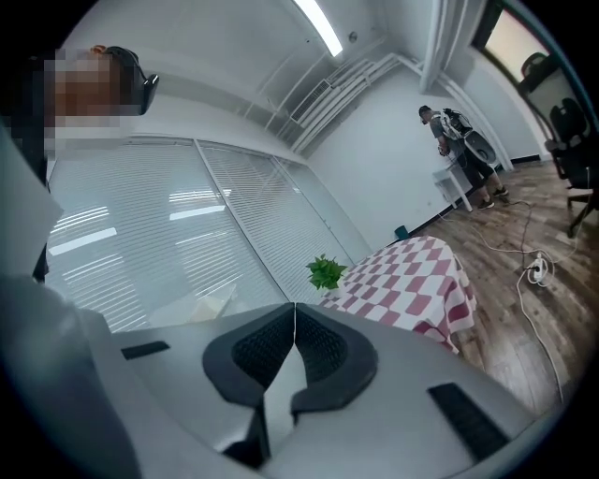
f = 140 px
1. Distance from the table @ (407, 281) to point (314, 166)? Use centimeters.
288.4 cm
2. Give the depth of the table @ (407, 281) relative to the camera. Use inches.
18.3 in
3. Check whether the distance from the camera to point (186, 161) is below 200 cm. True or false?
true
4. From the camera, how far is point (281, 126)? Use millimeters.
2448 mm
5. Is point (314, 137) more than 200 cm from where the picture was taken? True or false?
true
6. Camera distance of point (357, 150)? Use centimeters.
235.4 cm
